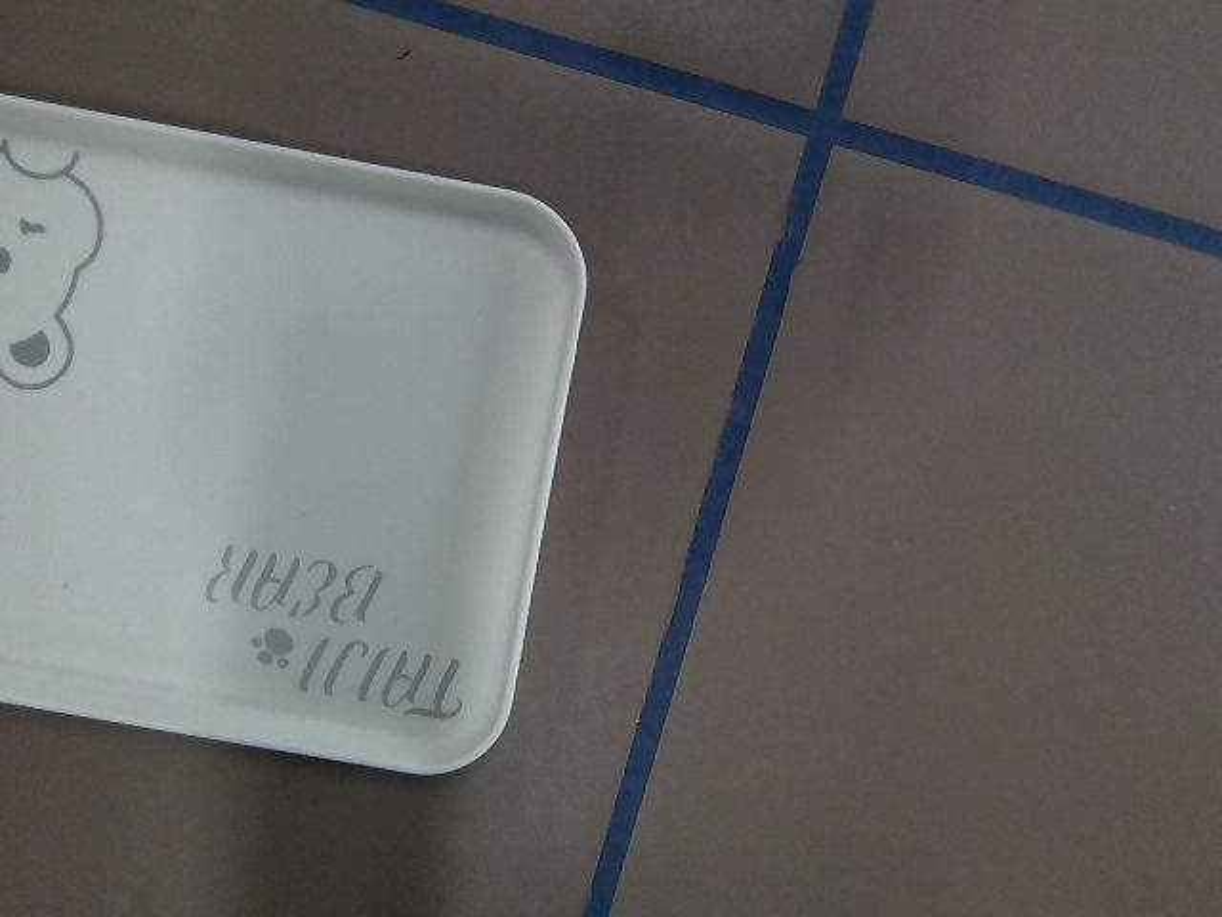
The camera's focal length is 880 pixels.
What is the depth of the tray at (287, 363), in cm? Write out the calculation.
True span ≈ 22.6 cm
Opposite edges: (196, 734), (300, 153)
Span in the image = √((300 - 196)² + (734 - 153)²) = 590 px
Distance = focal length × true span / span in the image = 880 × 22.6 / 590 = 33.7 cm
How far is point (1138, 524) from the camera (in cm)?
35.2
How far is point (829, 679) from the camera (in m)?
0.35
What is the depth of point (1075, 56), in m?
0.34
